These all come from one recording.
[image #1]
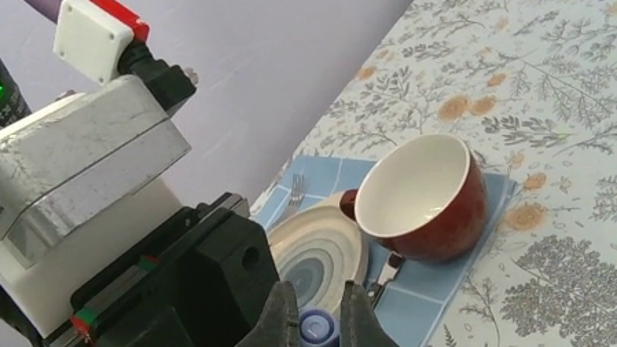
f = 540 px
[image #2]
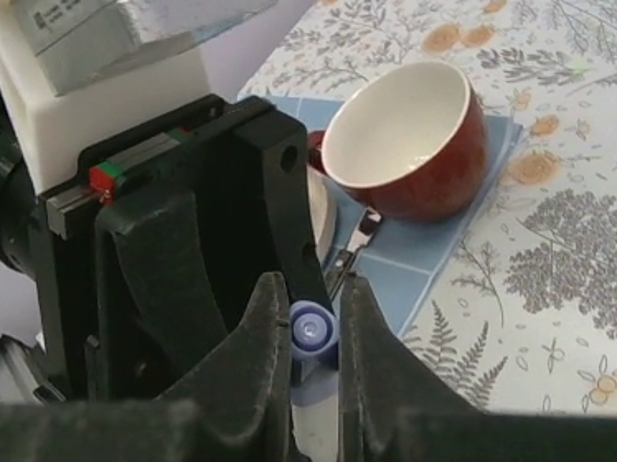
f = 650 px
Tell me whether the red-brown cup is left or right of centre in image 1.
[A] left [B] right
[B]
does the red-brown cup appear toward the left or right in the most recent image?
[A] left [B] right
[B]
